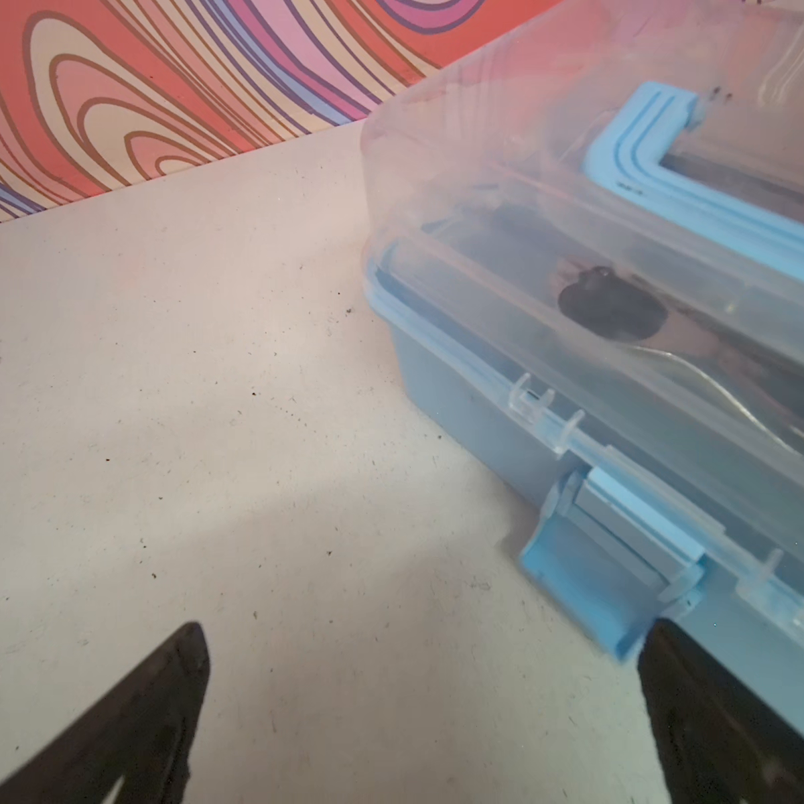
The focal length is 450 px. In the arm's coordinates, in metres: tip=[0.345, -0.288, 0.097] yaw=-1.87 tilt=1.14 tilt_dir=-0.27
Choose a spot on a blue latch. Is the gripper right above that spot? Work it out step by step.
Blue latch: pixel (612, 554)
Going straight down, the gripper lands at: (435, 704)
Gap right in the picture ≈ 0.057 m
Gap up in the picture ≈ 0.029 m
Picture right, in the arm's axes = (cos(yaw), sin(yaw)) = (cos(-1.87), sin(-1.87)) = (-0.295, -0.956)
Picture up, in the arm's axes = (-sin(yaw), cos(yaw)) = (0.956, -0.295)
Move = gap right × picture right + gap up × picture up = 0.057 × (-0.295, -0.956) + 0.029 × (0.956, -0.295) = (0.011, -0.063) m
Target = tip + move = (0.345, -0.288) + (0.011, -0.063) = (0.356, -0.351) m
Length of the move = √(0.011² + (-0.063)²) = 0.064 m
Lined up (within 0.02 m)? 0.064 ≥ 0.02, so no
